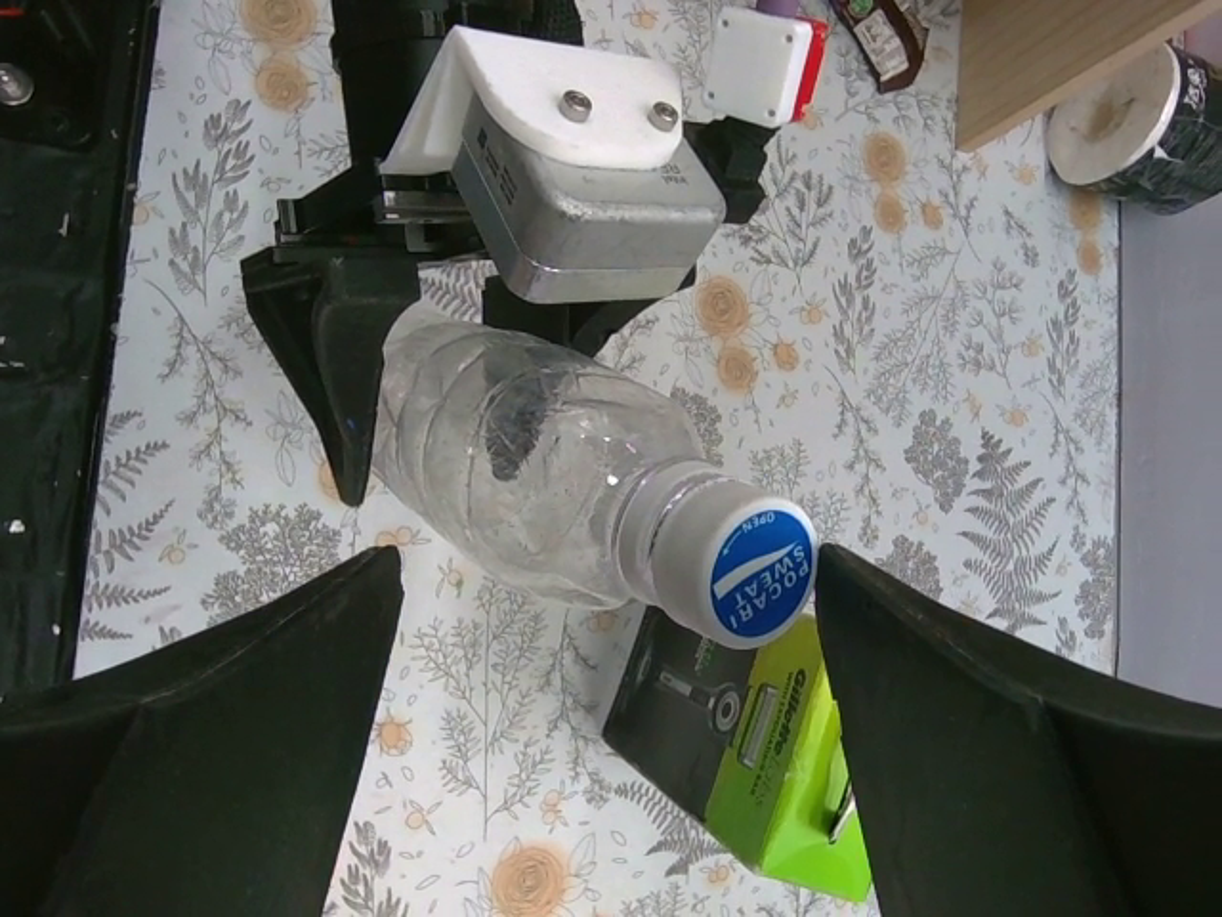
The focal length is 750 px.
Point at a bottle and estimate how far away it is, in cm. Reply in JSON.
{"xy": [566, 476], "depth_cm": 16.1}
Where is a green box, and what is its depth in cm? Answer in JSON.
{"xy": [732, 730], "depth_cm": 32.5}
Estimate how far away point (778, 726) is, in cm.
29.8
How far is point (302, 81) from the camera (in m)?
0.408
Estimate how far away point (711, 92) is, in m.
0.149
